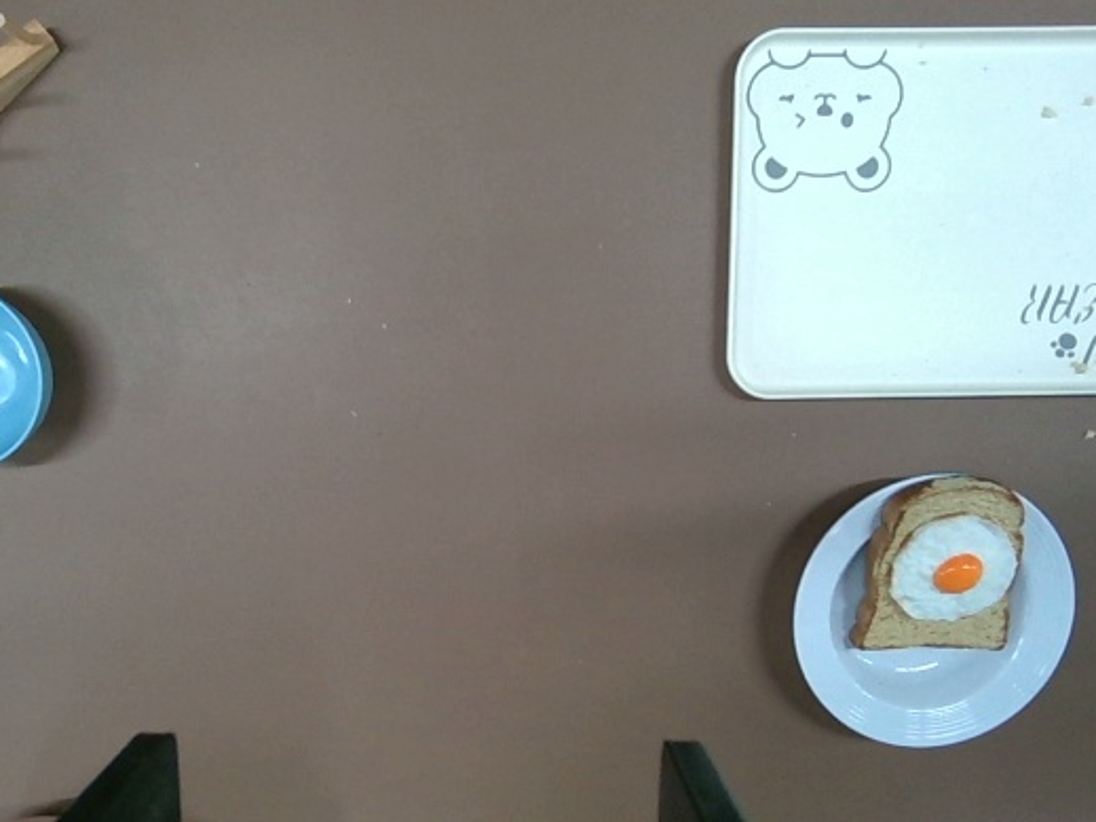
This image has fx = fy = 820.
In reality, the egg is 91 mm wide.
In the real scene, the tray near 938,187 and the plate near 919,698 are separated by 399 mm, point to point.
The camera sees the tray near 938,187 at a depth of 613 mm.
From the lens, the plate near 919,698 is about 652 mm away.
